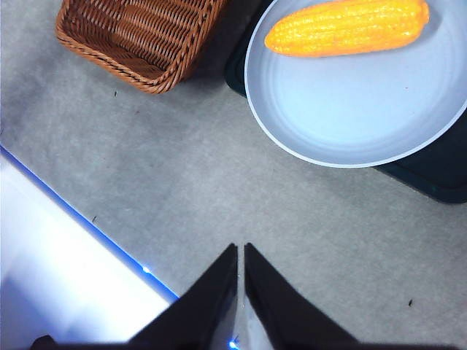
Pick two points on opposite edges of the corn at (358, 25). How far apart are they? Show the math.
Physical size ~ 13.7 cm
Edges: (266, 35), (428, 19)
Size in the image = sqrt((428 - 266)**2 + (35 - 19)**2) = 163 px
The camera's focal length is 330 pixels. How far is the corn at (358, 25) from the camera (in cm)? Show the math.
Distance = focal length * physical size / size in the image = 330 * 13.7 / 163 = 27.7 cm
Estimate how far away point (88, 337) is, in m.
0.381
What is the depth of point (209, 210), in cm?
35.2
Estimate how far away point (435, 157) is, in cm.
28.1
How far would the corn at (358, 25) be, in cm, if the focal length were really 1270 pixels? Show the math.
Distance = focal length * physical size / size in the image = 1270 * 13.7 / 163 = 106.7 cm
